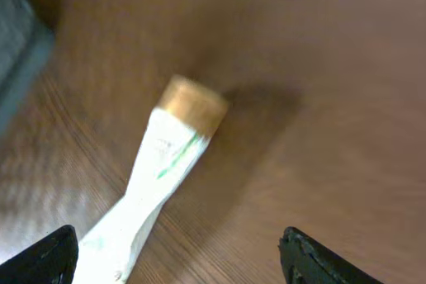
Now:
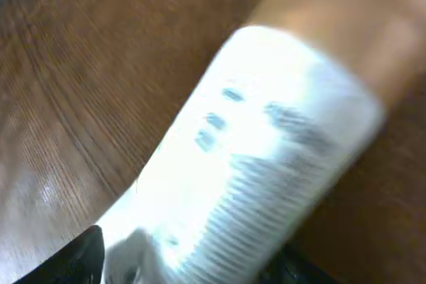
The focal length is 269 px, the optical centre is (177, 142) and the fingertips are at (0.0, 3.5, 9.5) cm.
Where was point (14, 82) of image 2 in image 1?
[52, 132]
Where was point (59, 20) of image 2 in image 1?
[78, 91]
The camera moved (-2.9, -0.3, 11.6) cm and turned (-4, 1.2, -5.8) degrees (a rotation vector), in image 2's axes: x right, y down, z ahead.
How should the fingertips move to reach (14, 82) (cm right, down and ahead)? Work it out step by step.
Match in image 1: (52, 132)
Lens distortion: small
Corrected for the turn = (52, 132) rotated by (4, -1.2, 5.8) degrees = (47, 100)
Shift in x = 47 − 14 = 33 px
Pixels from centre = 47 − 177 = -130 px
Depth = (focal length × move right − pixels from centre × move ahead) / shift = (269 × (-2.9) − (-130) × 11.6) / 33 = (-780.1 − (-1508)) / 33 = 727.9 / 33 = 22.1 cm
Right of the camera ≈ -13.6 cm
Down from the camera ≈ -5.0 cm
From the fingertips = (right, down, depth) − fingertips = (-13.6, -5.0, 22.1) − (0.0, 3.5, 9.5) = (-13.6, -8.5, 12.6) cm
Between the fingers? no
